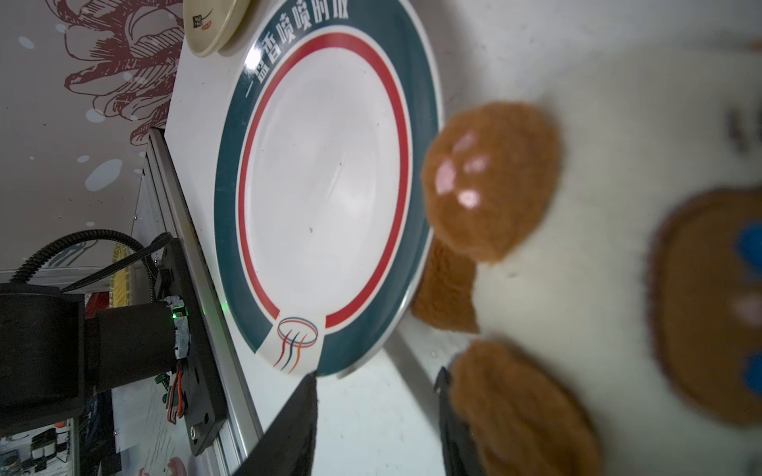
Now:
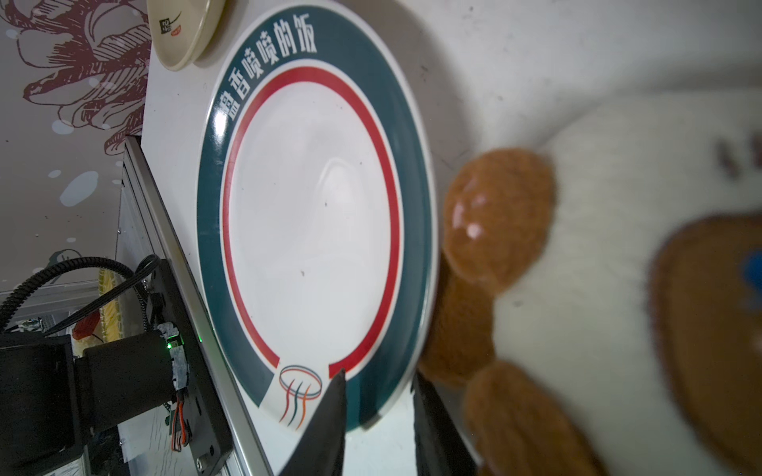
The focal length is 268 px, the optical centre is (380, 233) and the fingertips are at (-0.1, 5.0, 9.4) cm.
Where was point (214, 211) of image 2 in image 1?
[233, 169]
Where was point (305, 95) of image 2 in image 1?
[332, 62]
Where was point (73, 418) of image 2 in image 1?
[79, 372]
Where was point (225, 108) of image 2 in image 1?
[255, 71]
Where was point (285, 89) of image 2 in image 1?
[313, 55]
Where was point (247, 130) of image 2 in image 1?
[273, 94]
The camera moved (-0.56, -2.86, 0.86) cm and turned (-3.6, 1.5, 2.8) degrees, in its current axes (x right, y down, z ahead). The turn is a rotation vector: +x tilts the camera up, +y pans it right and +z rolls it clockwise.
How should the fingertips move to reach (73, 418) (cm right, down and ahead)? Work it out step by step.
Same point in image 1: (79, 372)
Lens distortion: small
With the camera's turn undone = (79, 372) rotated by (3.6, -1.5, -2.8) degrees = (80, 369)
Parallax in y = 369 − 418 = -49 px
Pixels from centre = 369 − 233 = 136 px
Depth = (focal length × move down − pixels from centre × move ahead) ÷ parallax = (268 × (-2.86) − 136 × 0.86) ÷ (-49) = (-766.48 − 116.96) ÷ (-49) = -883.44 ÷ (-49) = 18.0 cm
Right of the camera ≈ -20.7 cm
Down from the camera ≈ 11.7 cm
From the fingertips = (right, down, depth) − fingertips = (-20.7, 11.7, 18.0) − (-0.1, 5.0, 9.4) = (-20.6, 6.7, 8.6) cm
If I closed now, would that point be between the fingertips? no
